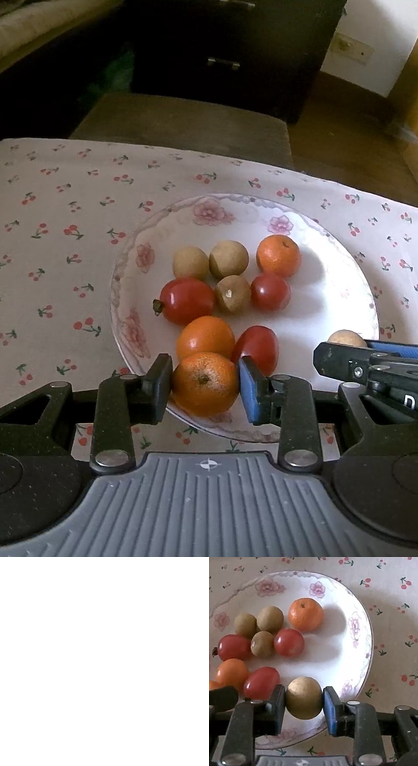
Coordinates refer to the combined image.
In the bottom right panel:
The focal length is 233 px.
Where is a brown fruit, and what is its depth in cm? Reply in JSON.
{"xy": [303, 698], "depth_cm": 13.3}
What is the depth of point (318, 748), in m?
0.184
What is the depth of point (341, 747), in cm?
17.9
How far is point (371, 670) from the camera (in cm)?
20.7
